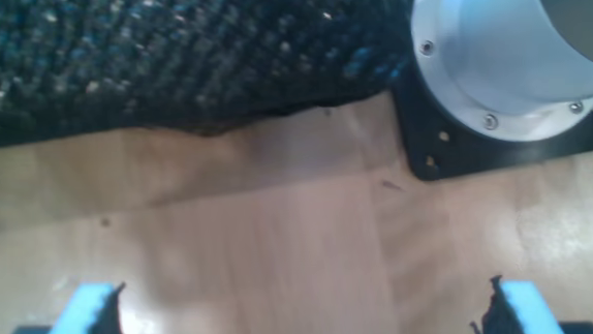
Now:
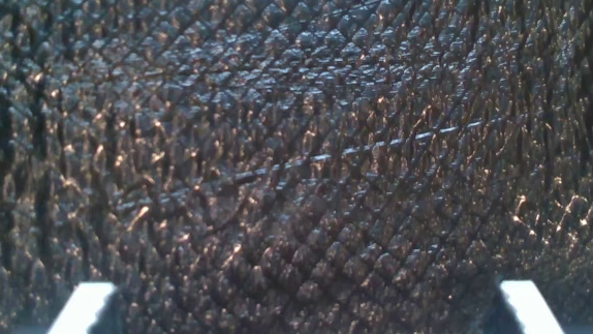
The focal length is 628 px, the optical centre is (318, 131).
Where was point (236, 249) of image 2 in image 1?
out of view
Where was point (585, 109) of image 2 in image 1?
out of view
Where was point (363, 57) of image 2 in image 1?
out of view
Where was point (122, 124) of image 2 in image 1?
out of view
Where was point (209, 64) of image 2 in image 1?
out of view
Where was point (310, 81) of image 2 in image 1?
out of view
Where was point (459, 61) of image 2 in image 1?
out of view
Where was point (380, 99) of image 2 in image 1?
out of view
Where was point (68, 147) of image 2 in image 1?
out of view
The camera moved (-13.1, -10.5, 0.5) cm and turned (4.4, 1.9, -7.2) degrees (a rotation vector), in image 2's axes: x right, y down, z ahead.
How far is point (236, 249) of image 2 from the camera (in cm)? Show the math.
In image 1: out of view, so can't triangulate
Estimated depth ~ 22.8 cm
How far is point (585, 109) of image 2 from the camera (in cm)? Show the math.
In image 1: out of view, so can't triangulate
Estimated depth ~ 27.7 cm
